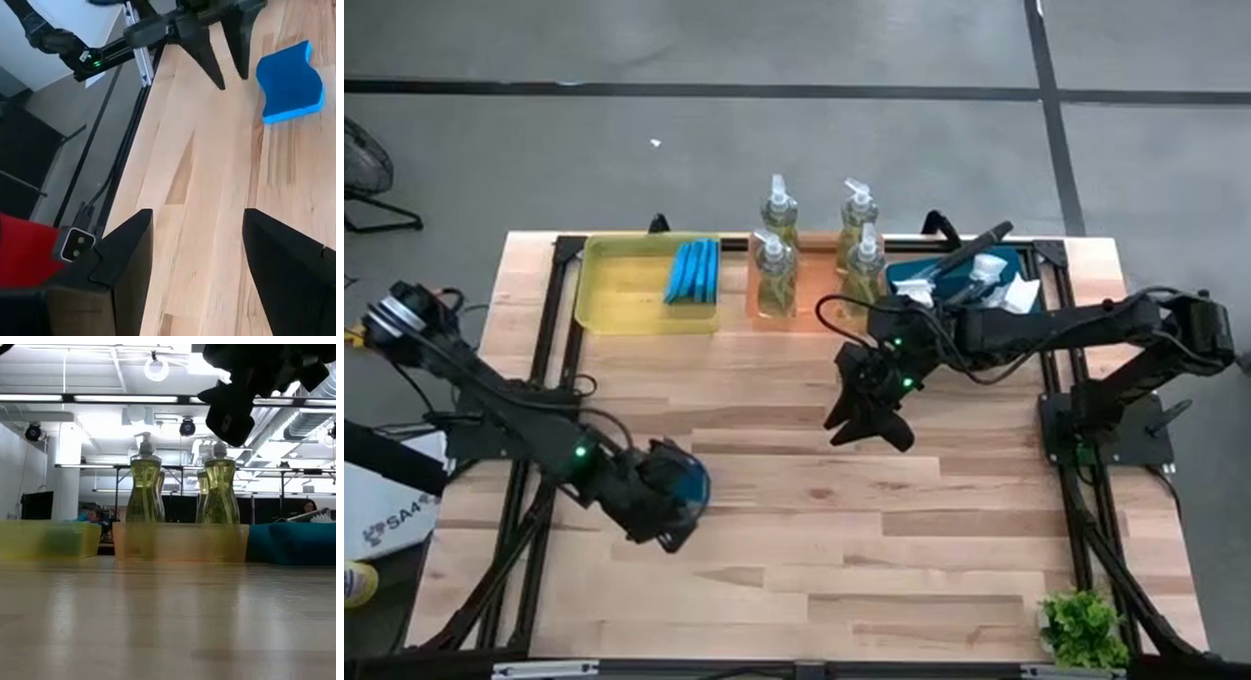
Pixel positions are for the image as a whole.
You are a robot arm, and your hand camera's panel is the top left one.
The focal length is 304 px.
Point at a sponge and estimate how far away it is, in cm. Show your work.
Pixel: (290, 79)
Opposite edges: (260, 90), (318, 74)
Apparent size = sqrt((318 - 260)^2 + (90 - 74)^2) = 60 px
Actual size ≈ 6.8 cm
Depth = focal length * actual size / apparent size = 304 * 6.8 / 60 = 34.5 cm
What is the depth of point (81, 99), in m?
2.978
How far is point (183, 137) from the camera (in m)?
0.447
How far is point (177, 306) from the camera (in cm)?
31.7
